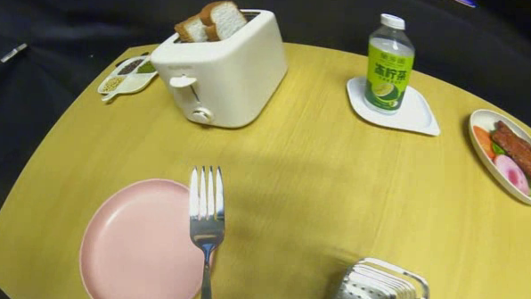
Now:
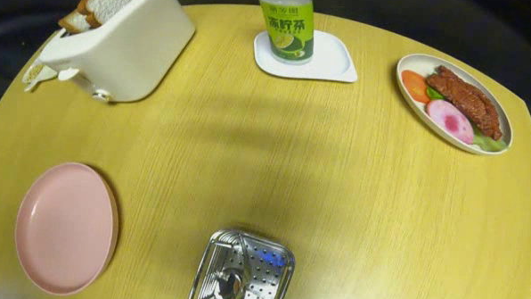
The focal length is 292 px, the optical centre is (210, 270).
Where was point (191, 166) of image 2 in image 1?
[295, 201]
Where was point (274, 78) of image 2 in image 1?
[369, 125]
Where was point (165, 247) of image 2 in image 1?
[263, 282]
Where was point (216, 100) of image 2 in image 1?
[317, 140]
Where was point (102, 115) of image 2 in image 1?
[195, 138]
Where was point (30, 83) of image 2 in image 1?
[107, 94]
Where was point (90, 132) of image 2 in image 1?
[180, 154]
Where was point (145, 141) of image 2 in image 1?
[245, 170]
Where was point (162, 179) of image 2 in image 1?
[264, 211]
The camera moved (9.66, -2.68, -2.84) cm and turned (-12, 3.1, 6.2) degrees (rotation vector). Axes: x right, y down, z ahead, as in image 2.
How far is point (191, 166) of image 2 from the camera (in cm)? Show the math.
Match in image 1: (295, 201)
Lens distortion: too large to triangulate
Depth ≈ 34.7 cm
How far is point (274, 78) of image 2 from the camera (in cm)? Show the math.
Match in image 1: (369, 125)
Lens distortion: too large to triangulate
Depth ≈ 31.1 cm
